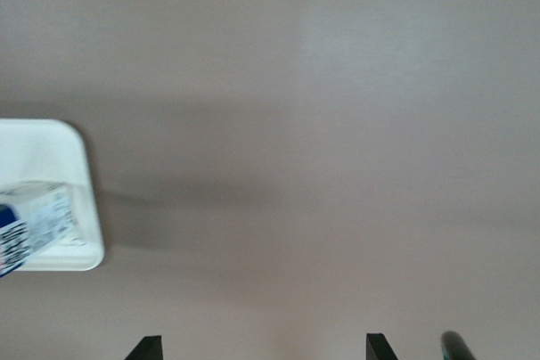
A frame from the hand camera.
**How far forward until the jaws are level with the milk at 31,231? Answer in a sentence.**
The milk at 31,231 is 0.244 metres ahead.

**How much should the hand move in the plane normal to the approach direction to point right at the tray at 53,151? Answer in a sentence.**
You'd move 0.292 metres to the left and 0.109 metres up.

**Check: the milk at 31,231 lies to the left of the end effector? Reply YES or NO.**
YES.

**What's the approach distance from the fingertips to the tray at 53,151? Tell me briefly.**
0.300 metres or so.

